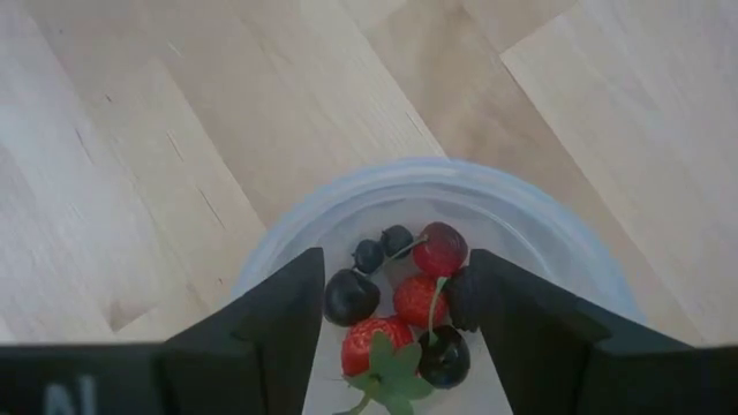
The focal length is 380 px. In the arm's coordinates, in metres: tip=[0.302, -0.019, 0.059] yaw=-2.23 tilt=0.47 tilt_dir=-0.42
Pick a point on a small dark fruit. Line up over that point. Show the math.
Small dark fruit: at (367, 254)
Where the gripper would land: (407, 260)
Error right in the picture: about -0.016 m
Error up in the picture: about 0.003 m
Picture right, in the arm's axes = (cos(yaw), sin(yaw)) = (cos(-2.23), sin(-2.23)) = (-0.612, -0.790)
Picture up, in the arm's axes = (-sin(yaw), cos(yaw)) = (0.790, -0.612)
Move = error right * picture right + error up * picture up = -0.016 * (-0.612, -0.790) + 0.003 * (0.790, -0.612) = (0.012, 0.011) m
New position = tip + move = (0.302, -0.019) + (0.012, 0.011) = (0.314, -0.008) m
Length of the move = sqrt(0.012^2 + 0.011^2) = 0.016 m
Lined up before moving (within 0.02 m)? 0.016 < 0.02, so yes
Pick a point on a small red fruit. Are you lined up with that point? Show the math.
Small red fruit: at (413, 293)
Where the gripper would land: (407, 260)
Error right in the picture: about 0.003 m
Error up in the picture: about -0.013 m
Picture right, in the arm's axes = (cos(yaw), sin(yaw)) = (cos(-2.23), sin(-2.23)) = (-0.612, -0.790)
Picture up, in the arm's axes = (-sin(yaw), cos(yaw)) = (0.790, -0.612)
Move = error right * picture right + error up * picture up = 0.003 * (-0.612, -0.790) + (-0.013) * (0.790, -0.612) = (-0.012, 0.006) m
New position = tip + move = (0.302, -0.019) + (-0.012, 0.006) = (0.290, -0.013) m
Length of the move = sqrt((-0.012)^2 + 0.006^2) = 0.013 m
Lined up (within 0.02 m)? 0.013 < 0.02, so yes
